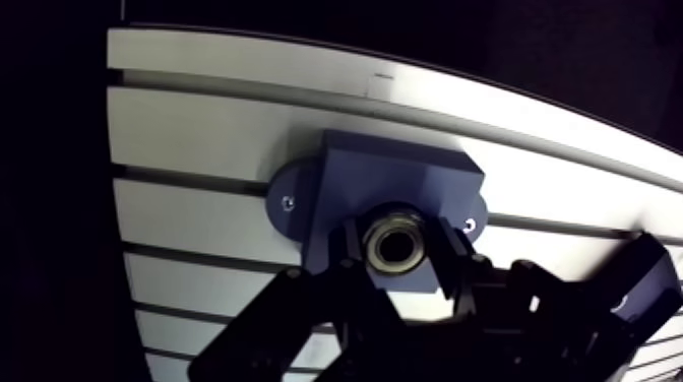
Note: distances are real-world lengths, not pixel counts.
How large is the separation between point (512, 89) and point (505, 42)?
25 millimetres

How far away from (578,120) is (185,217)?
0.23 meters

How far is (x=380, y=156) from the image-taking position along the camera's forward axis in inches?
6.48

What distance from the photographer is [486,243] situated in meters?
0.22

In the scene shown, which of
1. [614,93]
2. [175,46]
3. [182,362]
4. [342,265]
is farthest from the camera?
[182,362]

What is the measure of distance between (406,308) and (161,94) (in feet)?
0.64

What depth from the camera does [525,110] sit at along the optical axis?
0.18 m

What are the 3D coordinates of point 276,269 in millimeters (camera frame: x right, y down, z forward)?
(-29, 44, 226)

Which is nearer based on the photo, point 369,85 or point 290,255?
point 369,85

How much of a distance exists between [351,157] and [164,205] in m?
0.10

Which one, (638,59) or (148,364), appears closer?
(638,59)

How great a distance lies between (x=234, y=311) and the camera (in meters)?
0.24

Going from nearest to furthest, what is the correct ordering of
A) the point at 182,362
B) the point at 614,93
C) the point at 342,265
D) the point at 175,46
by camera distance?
the point at 342,265, the point at 175,46, the point at 614,93, the point at 182,362

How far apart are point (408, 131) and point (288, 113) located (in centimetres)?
5.8

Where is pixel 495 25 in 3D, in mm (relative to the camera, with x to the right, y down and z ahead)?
(81, -81, 161)

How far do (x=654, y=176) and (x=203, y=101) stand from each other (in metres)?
0.31

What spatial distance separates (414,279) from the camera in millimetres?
198

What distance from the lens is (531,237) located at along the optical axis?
22.4 cm

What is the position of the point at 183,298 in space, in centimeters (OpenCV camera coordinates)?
(-9.0, 6.5, 22.9)

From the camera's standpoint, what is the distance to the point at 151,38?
15.3cm

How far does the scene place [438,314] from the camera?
0.827ft

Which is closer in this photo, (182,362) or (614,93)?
(614,93)

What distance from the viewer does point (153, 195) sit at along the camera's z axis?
7.58 inches
